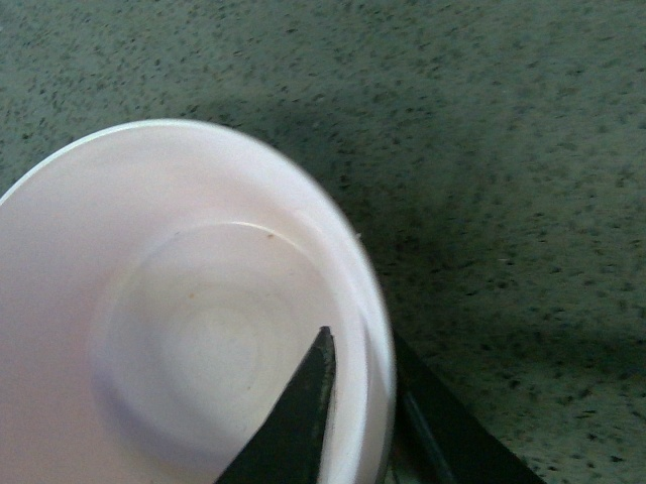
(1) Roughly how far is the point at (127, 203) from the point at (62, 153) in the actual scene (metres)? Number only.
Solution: 0.023
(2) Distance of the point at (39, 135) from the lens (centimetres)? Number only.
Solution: 16.4
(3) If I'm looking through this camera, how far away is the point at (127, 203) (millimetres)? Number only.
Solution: 119
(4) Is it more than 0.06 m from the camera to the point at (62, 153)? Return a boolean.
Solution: true
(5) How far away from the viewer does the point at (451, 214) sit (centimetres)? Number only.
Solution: 12.3
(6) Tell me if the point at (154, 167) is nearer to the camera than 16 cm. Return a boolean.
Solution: true
